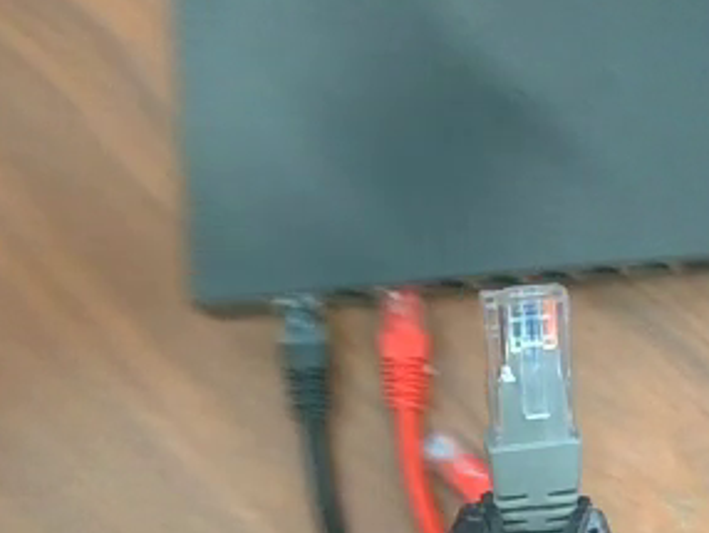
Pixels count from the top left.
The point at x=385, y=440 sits 28.8 centimetres from the camera.
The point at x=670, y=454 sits 27.5 centimetres from the camera.
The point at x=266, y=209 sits 28.4 centimetres from the camera.
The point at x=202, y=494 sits 29.1 centimetres from the camera.
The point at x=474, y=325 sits 29.3 centimetres from the camera.
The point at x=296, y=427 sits 29.2 centimetres from the camera.
